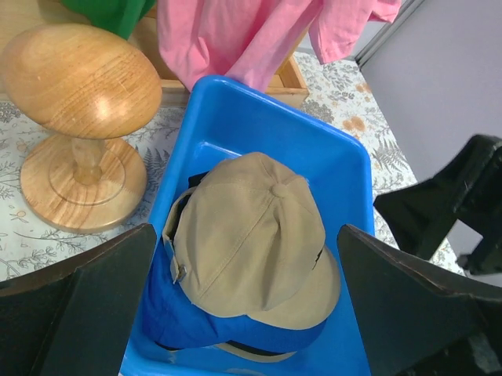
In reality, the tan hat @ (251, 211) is 17.2 cm wide.
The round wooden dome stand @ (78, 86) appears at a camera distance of 23.0 cm.
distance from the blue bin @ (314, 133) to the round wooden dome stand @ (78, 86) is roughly 36.7 cm
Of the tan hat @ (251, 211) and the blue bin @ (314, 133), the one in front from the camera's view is the tan hat.
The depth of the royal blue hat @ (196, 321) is 33.5 cm.
